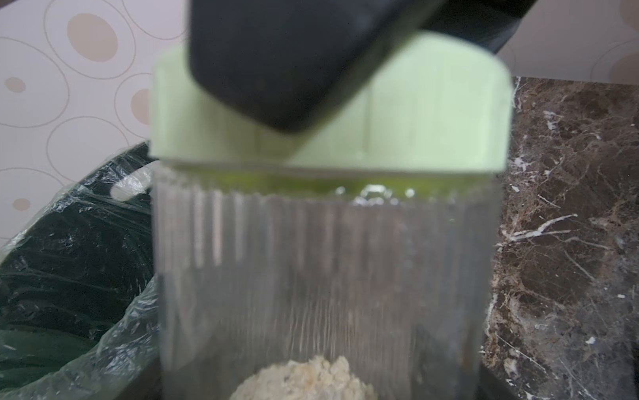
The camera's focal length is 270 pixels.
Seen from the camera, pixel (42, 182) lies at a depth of 39.0 cm.
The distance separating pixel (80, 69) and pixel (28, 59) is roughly 5.3 cm.
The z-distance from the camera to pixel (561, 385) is 25.7 cm.
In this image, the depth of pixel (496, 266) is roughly 33.2 cm.
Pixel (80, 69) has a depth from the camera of 37.6 cm.
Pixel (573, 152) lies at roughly 38.6 cm from the camera.
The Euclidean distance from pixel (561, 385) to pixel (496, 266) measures 11.4 cm.
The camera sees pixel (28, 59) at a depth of 33.6 cm.
